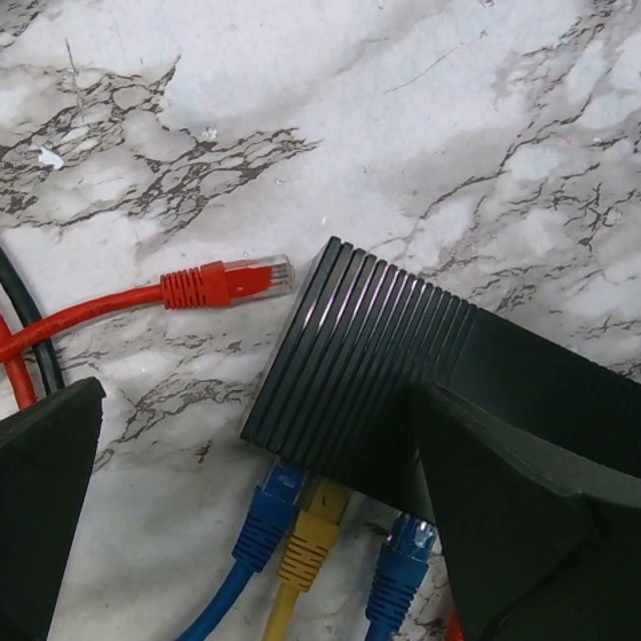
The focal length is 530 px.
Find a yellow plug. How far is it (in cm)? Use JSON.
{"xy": [322, 508], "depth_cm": 15.7}
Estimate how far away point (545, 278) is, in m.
0.19
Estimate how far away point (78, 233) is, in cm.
17.7
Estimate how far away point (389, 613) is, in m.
0.15
